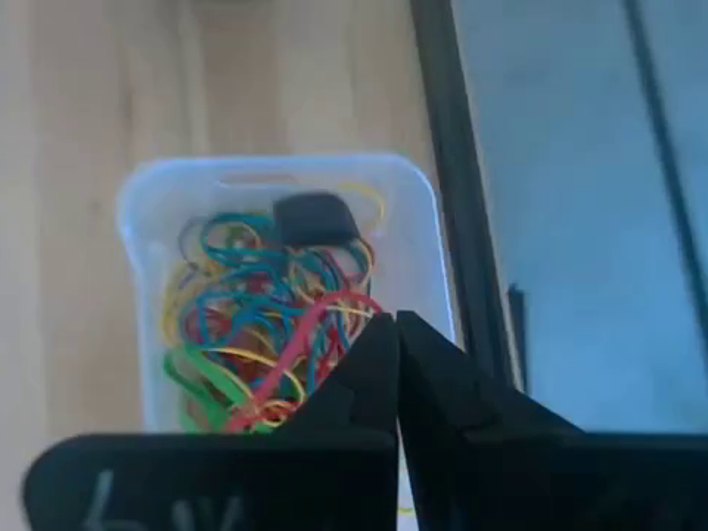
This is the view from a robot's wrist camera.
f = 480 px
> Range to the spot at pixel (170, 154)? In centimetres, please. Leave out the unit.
27.6
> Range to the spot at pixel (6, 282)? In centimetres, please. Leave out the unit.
24.1
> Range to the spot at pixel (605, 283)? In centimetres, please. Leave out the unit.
106.8
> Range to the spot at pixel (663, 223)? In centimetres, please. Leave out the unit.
113.6
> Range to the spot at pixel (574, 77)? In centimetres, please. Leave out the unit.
113.5
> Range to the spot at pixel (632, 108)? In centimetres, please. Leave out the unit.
116.7
